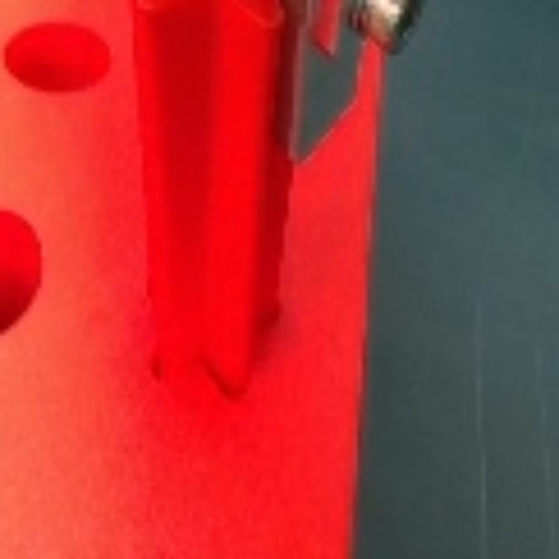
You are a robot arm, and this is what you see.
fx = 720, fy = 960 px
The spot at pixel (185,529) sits 17.1 cm from the camera.
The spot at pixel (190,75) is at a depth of 12.5 cm.
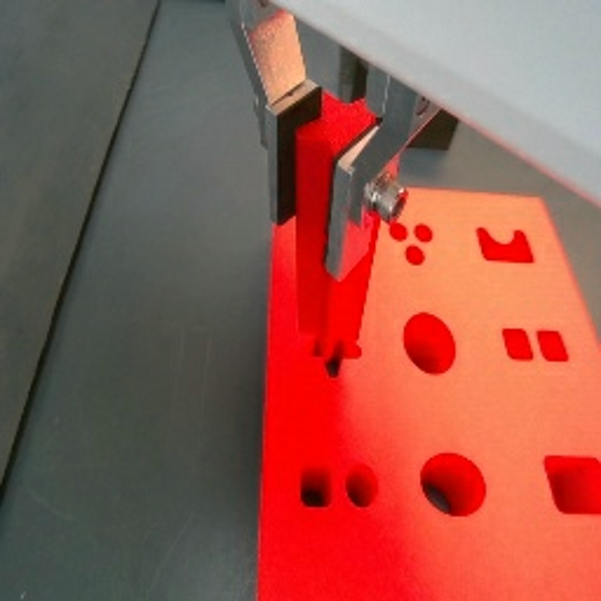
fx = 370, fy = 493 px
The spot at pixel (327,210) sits 14.2 cm from the camera.
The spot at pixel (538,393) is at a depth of 23.3 cm.
